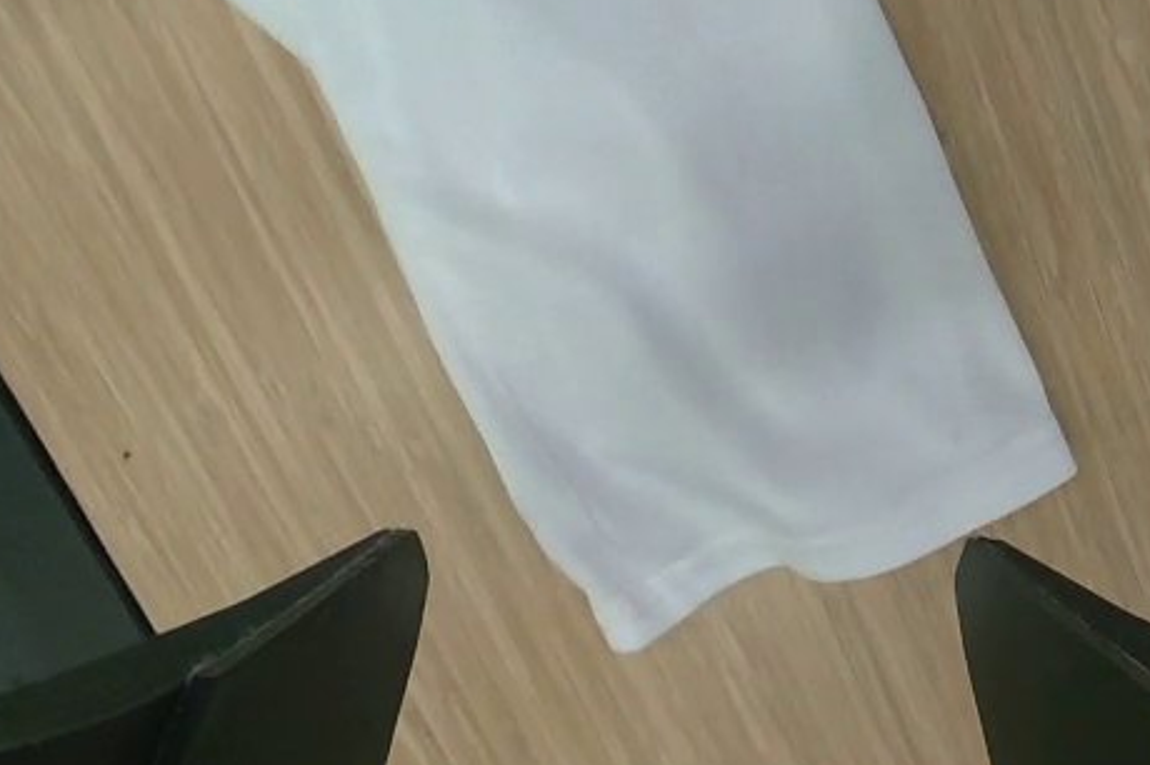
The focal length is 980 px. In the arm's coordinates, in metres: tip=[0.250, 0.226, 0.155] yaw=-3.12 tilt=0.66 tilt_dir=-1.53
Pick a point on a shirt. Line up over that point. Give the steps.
Shirt: pixel (673, 166)
Spot straight below the gripper: (699, 403)
Error right in the picture: about -0.007 m
Error up in the picture: about 0.065 m
Picture right, in the arm's axes = (cos(yaw), sin(yaw)) = (cos(-3.12), sin(-3.12)) = (-1.000, -0.022)
Picture up, in the arm's axes = (-sin(yaw), cos(yaw)) = (0.022, -1.000)
Move = error right * picture right + error up * picture up = -0.007 * (-1.000, -0.022) + 0.065 * (0.022, -1.000) = (0.008, -0.065) m
Goal = tip + move = (0.250, 0.226) + (0.008, -0.065) = (0.258, 0.161) m
Distance to move = sqrt(0.008^2 + (-0.065)^2) = 0.065 m
Already lined up (within 0.02 m)? 0.065 >= 0.02, so no
